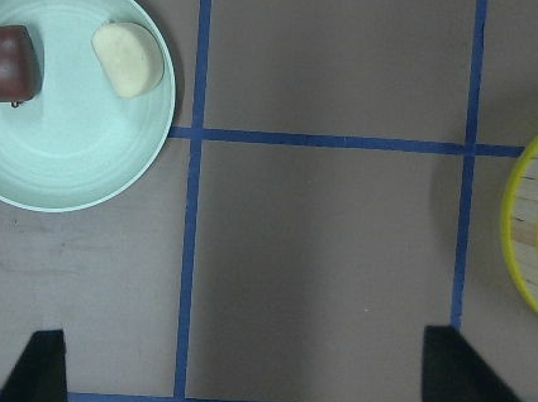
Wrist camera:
- offset to the brown bun seen at column 10, row 62, gripper frame (centimetres; positive means right and up and forward): -15.9, +8.0, +31.5
- the cream bun seen at column 128, row 60 camera distance (centimetres): 46.7
- the plate seen at column 53, row 162 L/R of the jaws: left
- offset from gripper axis to the cream bun seen at column 128, row 60 (centimetres; count right and up as positive): -6.5, +8.2
- approach-axis distance from the gripper tips to the plate seen at column 53, row 162 (centimetres): 34.9
